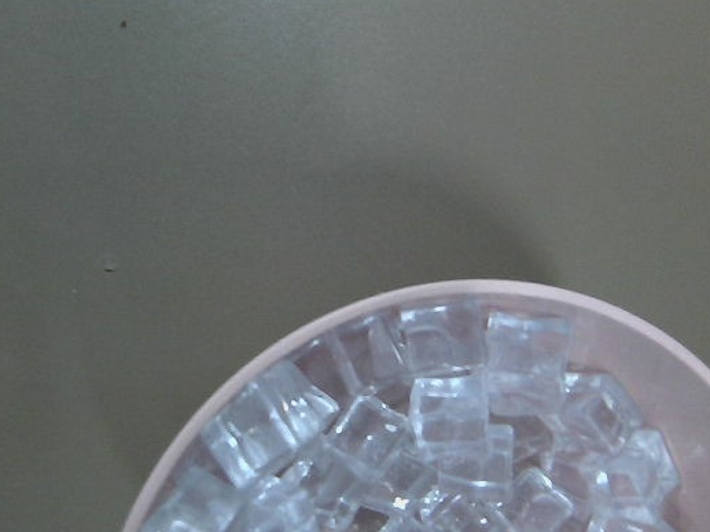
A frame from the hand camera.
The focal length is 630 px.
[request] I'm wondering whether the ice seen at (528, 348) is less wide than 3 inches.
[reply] Yep
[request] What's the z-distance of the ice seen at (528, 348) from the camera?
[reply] It's 202 millimetres away.
